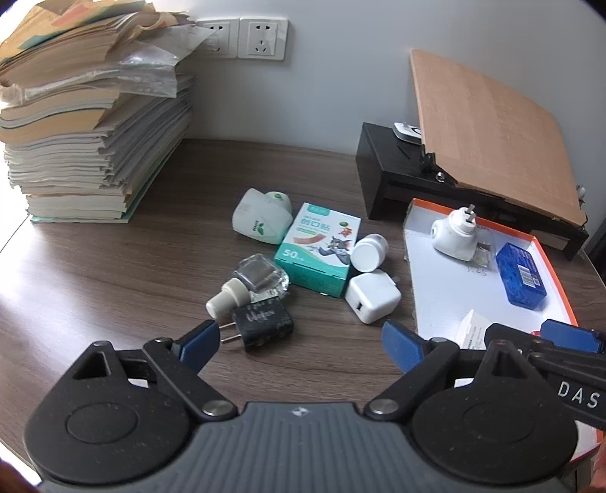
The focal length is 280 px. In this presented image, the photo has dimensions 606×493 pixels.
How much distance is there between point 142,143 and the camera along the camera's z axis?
12.13 inches

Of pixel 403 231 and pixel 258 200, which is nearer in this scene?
pixel 258 200

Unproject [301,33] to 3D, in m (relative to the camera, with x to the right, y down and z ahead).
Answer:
(-0.002, -0.382, 0.367)

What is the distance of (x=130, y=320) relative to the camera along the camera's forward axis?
0.733 feet

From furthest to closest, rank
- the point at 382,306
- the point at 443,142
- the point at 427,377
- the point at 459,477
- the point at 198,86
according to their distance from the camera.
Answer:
the point at 198,86, the point at 443,142, the point at 382,306, the point at 427,377, the point at 459,477

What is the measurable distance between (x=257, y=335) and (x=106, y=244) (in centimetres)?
22.7

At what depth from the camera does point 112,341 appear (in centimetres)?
20.5

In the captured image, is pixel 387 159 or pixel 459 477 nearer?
pixel 459 477

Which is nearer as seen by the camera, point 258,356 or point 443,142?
point 258,356

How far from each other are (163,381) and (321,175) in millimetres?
414

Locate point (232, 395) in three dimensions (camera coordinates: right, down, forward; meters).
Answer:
(-0.054, 0.105, 0.196)

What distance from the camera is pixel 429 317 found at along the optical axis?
0.267 meters

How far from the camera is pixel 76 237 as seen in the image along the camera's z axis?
0.921 ft

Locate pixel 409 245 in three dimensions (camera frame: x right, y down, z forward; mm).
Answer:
(136, -17, 340)

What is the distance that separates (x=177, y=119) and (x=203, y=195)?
0.173 meters

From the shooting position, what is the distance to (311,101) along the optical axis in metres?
0.455

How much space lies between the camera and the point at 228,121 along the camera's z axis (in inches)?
19.26

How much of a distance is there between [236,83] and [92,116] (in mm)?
303

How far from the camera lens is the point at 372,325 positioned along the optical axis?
0.257 meters

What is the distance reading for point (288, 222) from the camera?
0.967 ft

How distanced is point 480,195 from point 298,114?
34.3cm

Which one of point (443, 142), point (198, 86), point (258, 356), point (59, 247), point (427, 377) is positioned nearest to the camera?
point (427, 377)

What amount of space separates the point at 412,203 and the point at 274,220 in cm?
17.8
